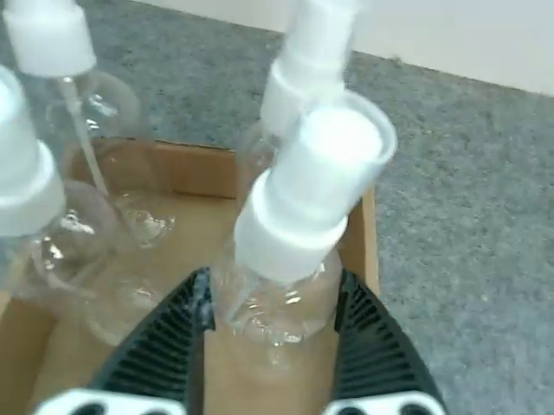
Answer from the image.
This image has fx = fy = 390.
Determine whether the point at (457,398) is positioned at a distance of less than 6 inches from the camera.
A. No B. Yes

A

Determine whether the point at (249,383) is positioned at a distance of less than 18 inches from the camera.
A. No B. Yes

B

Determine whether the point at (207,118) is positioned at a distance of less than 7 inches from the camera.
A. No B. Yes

A

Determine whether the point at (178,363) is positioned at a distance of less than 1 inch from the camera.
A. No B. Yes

A

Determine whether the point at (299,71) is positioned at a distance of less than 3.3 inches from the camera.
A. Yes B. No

B

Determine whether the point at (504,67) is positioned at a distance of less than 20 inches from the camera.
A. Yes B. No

A

